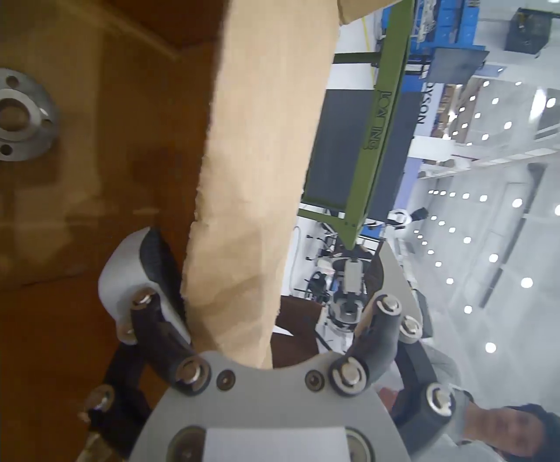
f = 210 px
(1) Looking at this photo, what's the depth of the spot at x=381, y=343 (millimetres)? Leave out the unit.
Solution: 69
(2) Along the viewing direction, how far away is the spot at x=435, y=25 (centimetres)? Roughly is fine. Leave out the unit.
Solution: 317
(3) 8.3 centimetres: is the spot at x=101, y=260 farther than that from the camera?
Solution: Yes.
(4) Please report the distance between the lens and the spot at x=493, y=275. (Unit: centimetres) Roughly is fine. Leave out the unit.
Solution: 401
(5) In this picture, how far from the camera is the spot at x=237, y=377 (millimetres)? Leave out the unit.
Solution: 59
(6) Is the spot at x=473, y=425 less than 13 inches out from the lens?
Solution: No.
